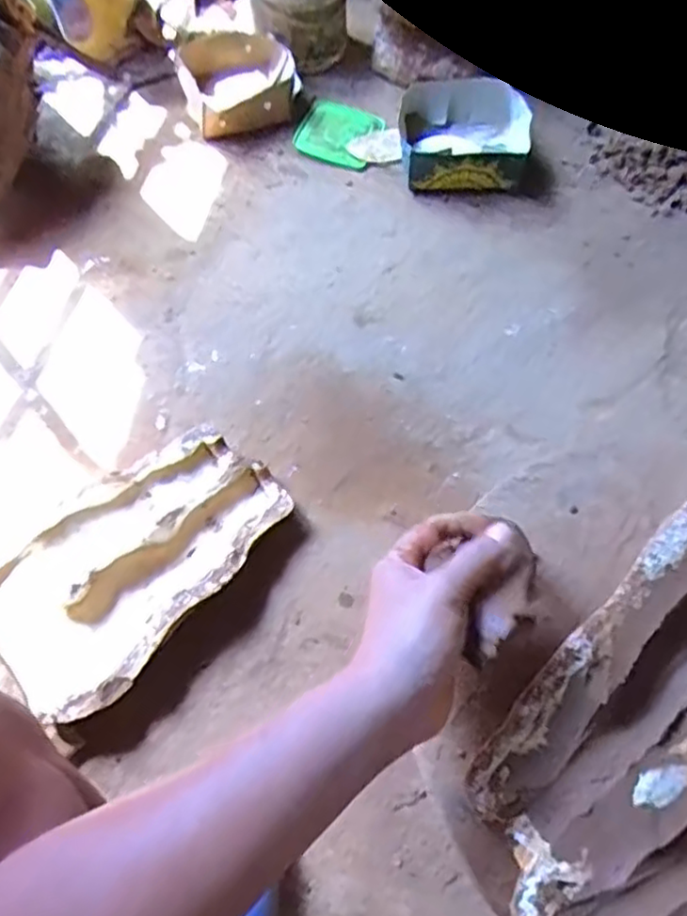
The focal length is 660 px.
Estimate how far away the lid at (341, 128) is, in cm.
112.8
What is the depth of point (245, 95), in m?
1.10
